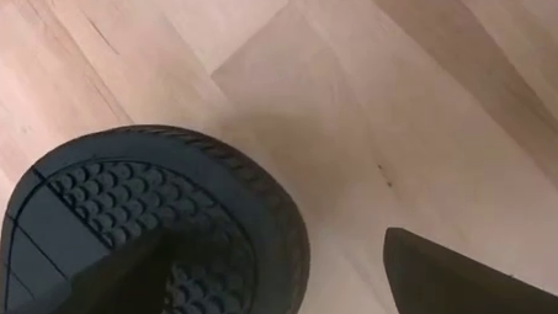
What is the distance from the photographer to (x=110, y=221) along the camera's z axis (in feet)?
0.36

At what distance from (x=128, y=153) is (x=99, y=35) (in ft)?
0.36

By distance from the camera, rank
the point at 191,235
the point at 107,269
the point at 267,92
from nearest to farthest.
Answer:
the point at 107,269
the point at 191,235
the point at 267,92

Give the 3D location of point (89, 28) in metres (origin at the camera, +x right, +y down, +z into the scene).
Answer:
(-0.093, -0.063, 0.192)

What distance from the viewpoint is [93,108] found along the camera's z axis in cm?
19.8

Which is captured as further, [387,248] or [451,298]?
[387,248]

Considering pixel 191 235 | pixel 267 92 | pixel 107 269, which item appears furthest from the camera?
pixel 267 92

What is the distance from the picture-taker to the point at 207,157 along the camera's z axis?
4.14 inches

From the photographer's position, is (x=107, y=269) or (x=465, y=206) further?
(x=465, y=206)

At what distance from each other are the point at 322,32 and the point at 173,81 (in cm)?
7.1

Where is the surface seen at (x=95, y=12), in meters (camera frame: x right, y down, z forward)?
(-0.089, -0.070, 0.189)

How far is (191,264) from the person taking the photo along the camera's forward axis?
0.347ft

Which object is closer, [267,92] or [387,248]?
[387,248]

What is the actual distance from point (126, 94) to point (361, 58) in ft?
0.36

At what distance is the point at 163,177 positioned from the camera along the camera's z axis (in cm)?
10.6

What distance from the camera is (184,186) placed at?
10.5 centimetres

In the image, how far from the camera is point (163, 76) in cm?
18.5

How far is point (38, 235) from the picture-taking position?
118 millimetres

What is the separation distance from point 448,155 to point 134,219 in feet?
0.38

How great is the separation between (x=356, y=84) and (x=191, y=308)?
105mm

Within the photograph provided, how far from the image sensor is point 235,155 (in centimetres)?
11.2

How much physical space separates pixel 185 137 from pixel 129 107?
0.10 meters

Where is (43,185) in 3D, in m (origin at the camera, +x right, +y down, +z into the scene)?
(-0.072, 0.009, 0.116)
